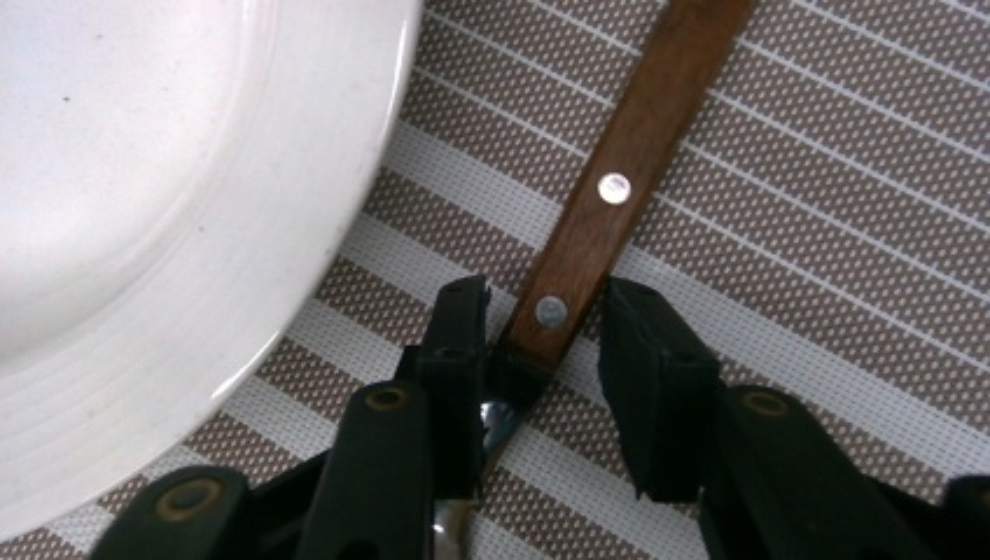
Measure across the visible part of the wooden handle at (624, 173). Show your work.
Real span ≈ 1.2 cm
Opposite edges: (591, 156), (653, 188)
Span in pixels = √((653 − 591)² + (188 − 156)²) = 70 px
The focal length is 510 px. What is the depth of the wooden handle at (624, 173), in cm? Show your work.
Distance from the camera = focal length × real span / span in pixels = 510 × 1.2 / 70 = 8.7 cm
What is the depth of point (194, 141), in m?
0.11
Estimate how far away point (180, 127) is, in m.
0.11
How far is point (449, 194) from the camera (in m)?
0.12
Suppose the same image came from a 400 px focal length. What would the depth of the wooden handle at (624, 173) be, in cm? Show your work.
Distance from the camera = focal length × real span / span in pixels = 400 × 1.2 / 70 = 6.9 cm
